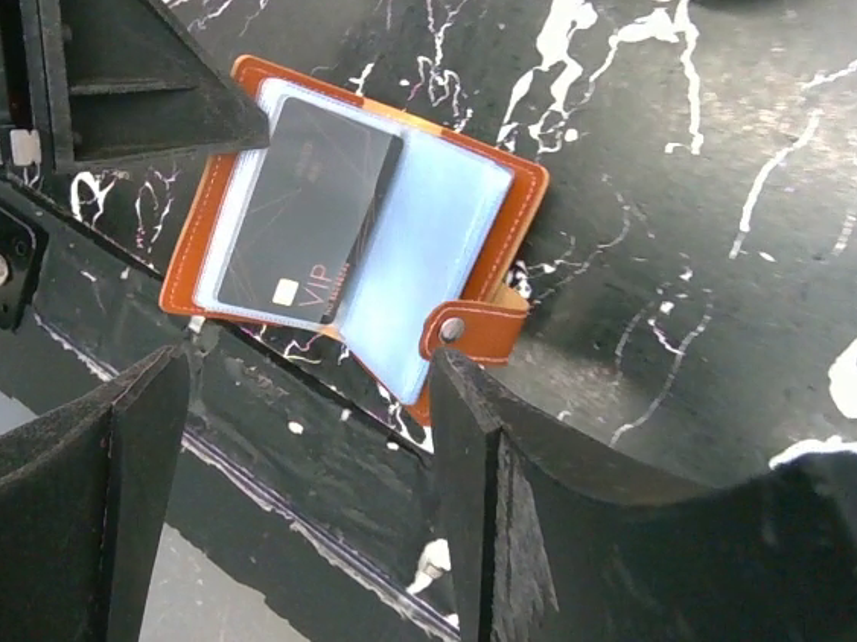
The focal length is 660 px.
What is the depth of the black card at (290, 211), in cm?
24.9
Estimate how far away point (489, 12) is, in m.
0.26
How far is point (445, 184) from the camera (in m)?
0.22
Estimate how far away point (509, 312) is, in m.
0.24
